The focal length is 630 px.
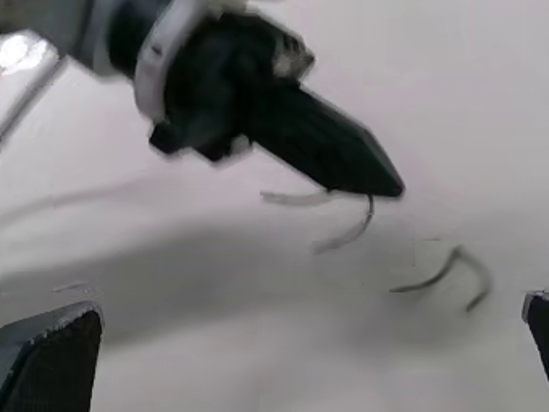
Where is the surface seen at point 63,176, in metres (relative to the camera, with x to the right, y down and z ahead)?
(-0.142, -0.019, 0.426)

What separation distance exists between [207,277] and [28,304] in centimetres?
10.0

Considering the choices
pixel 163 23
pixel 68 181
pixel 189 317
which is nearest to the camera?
pixel 163 23

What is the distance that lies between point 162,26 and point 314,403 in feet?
0.565

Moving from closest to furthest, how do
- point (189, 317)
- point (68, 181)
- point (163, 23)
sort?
1. point (163, 23)
2. point (189, 317)
3. point (68, 181)

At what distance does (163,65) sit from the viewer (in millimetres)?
261

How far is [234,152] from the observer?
29.6 centimetres

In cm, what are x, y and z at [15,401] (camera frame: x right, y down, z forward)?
(-2.8, 2.1, 6.5)

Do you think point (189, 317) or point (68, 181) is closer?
point (189, 317)

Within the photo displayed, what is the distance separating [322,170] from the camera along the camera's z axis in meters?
0.270

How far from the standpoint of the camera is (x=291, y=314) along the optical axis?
1.039ft

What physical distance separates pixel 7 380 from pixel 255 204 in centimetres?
32.0

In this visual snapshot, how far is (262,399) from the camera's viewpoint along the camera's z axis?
0.281 m

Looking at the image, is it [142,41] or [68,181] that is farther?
[68,181]

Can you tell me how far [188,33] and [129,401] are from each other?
0.165 meters

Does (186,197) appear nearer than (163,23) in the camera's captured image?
No

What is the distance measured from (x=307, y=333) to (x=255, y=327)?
26mm

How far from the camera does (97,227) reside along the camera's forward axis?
38.5 centimetres

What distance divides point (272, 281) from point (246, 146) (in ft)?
0.260

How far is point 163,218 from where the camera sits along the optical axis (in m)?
0.384

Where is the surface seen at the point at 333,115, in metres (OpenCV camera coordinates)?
(0.024, -0.037, 0.268)

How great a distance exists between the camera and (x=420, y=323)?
0.997 feet

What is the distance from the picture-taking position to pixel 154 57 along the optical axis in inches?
10.31
